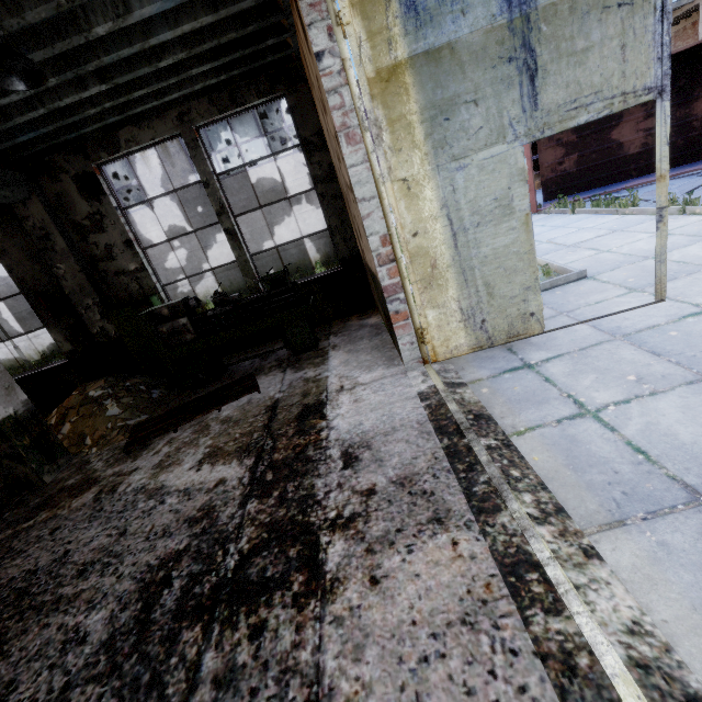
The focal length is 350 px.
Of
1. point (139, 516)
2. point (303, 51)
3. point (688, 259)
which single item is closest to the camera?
point (139, 516)

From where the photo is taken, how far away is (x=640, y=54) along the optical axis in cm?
317

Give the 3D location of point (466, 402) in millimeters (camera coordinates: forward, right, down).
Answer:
(3609, 1190, 524)

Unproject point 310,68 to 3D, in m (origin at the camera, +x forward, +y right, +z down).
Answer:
(4.32, -0.49, -3.47)

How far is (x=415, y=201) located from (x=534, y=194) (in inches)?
393

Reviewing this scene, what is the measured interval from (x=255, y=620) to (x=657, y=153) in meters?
5.29

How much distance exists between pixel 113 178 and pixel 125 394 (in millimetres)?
24380

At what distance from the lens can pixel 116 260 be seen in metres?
6.92

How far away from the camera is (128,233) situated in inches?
267

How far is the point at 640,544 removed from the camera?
6.53 feet

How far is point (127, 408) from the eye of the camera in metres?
6.00

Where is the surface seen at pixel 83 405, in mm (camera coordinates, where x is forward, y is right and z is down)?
(6016, -4578, 931)

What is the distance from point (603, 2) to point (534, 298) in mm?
2624

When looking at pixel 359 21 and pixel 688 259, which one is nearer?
pixel 359 21

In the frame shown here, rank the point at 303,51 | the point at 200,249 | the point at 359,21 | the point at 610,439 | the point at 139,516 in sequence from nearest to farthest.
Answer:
1. the point at 610,439
2. the point at 359,21
3. the point at 139,516
4. the point at 303,51
5. the point at 200,249

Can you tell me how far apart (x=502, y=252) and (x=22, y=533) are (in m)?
6.19

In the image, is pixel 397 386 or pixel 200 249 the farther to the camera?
pixel 200 249

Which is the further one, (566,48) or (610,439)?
(566,48)

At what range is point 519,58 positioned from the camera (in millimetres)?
3211

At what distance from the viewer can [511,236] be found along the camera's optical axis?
381 centimetres

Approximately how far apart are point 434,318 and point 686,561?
2.89 m

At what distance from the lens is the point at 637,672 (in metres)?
1.49

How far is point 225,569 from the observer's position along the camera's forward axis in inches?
103
